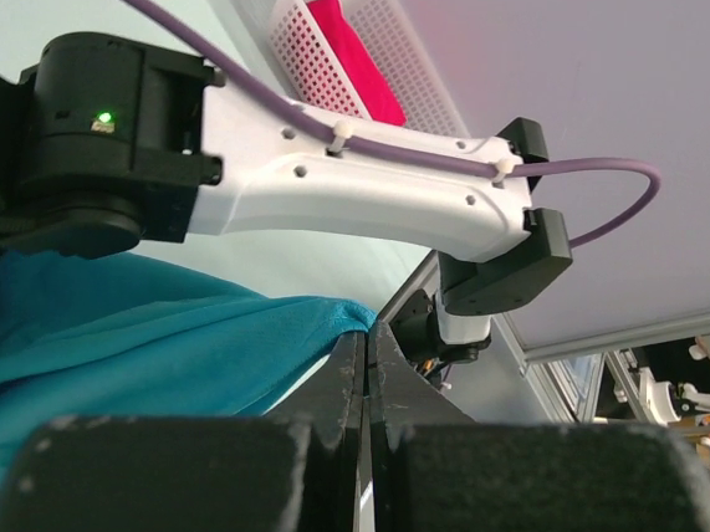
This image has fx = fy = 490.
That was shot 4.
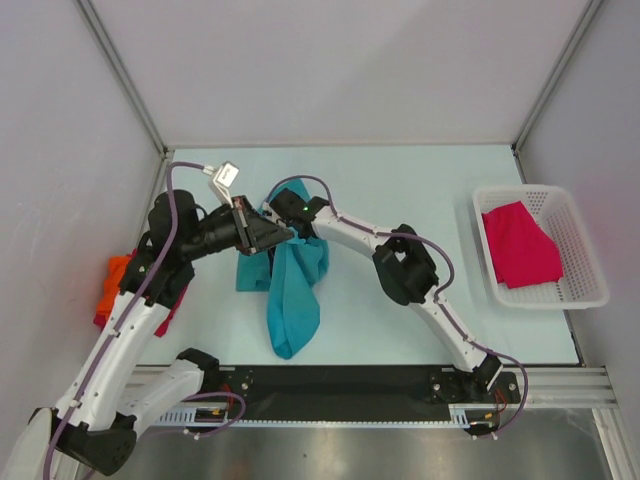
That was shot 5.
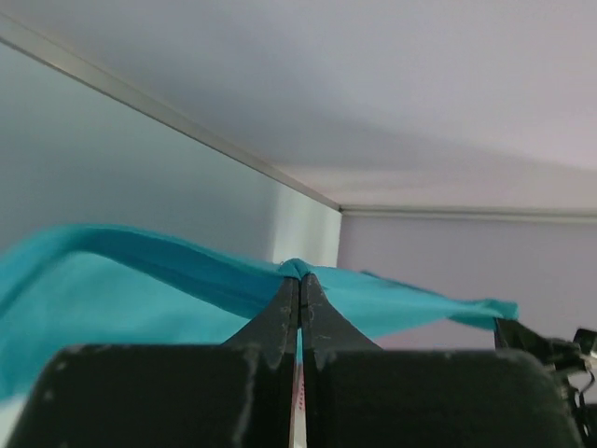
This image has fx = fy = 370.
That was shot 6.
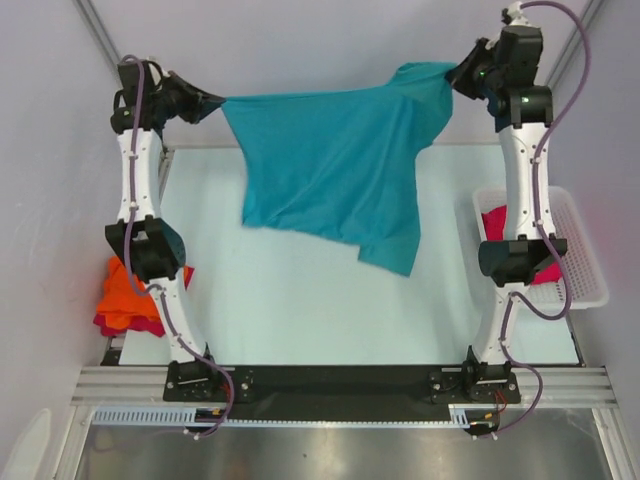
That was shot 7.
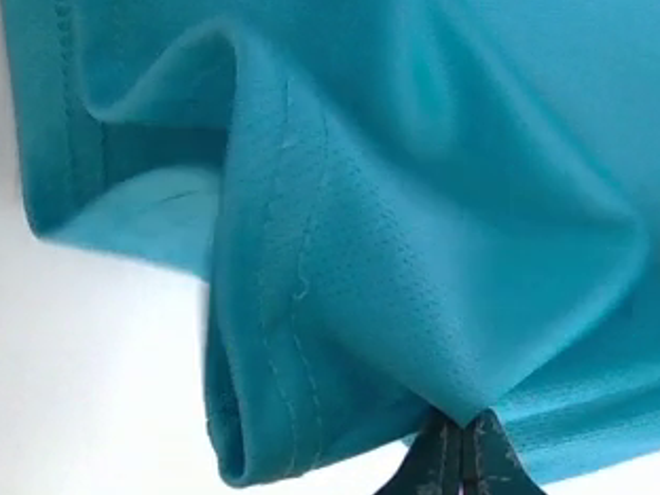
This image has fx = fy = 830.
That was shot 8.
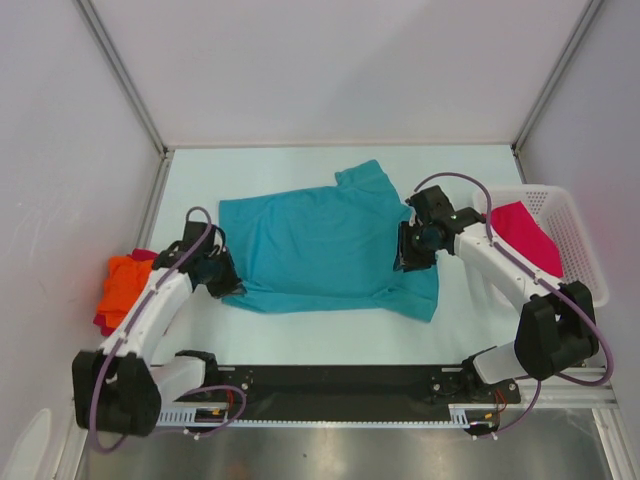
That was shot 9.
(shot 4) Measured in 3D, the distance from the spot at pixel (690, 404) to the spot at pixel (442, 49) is 1236 mm.
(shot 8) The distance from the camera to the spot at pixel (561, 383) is 243 mm.
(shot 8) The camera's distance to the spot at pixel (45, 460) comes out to 223 mm.
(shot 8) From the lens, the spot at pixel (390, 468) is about 255 mm away.
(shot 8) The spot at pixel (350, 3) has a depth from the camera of 185 mm.
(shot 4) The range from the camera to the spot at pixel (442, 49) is 788 mm.
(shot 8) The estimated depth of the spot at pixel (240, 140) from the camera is 162 mm.
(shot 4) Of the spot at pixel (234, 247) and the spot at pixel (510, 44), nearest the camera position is the spot at pixel (234, 247).
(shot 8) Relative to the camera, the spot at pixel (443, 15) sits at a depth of 192 mm.
